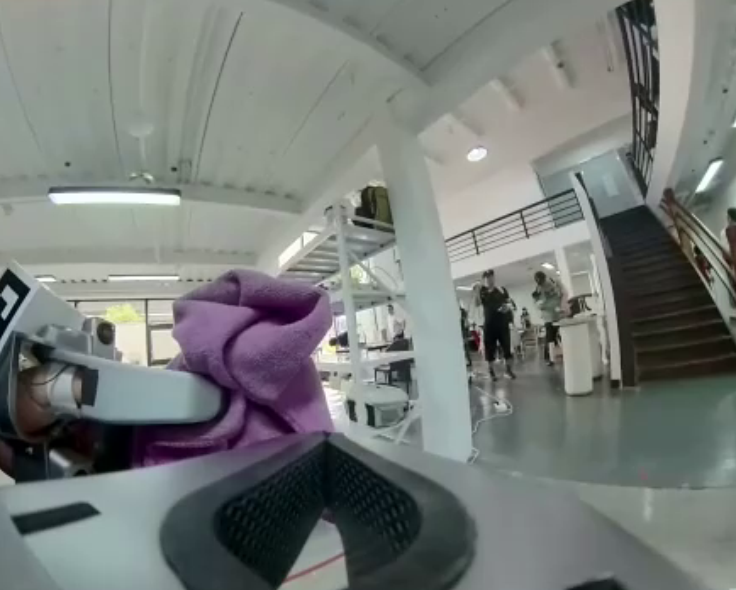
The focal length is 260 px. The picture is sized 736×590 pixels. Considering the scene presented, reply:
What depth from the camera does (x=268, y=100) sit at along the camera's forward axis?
1.527m

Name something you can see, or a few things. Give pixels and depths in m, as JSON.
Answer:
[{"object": "cloth", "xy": [238, 358], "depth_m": 0.115}]

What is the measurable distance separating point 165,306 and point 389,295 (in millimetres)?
5459

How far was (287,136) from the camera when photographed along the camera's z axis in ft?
6.297

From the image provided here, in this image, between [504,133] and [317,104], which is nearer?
[317,104]

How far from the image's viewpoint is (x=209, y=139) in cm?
169.7

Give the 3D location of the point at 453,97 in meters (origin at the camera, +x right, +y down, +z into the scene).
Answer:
(0.603, -1.322, 1.490)

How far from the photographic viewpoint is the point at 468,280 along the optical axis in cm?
786.1

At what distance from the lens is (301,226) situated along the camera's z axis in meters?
2.972

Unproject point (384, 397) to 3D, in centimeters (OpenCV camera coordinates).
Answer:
(10.5, 60.9, 146.7)

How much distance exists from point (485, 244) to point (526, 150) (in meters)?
2.730

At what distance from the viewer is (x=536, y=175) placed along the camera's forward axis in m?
5.904

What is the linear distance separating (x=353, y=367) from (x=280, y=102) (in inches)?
74.67

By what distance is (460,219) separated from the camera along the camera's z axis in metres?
7.491

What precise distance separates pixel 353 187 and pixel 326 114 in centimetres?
76.8

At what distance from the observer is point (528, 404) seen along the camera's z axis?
2.237m

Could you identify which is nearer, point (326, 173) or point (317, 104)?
point (317, 104)
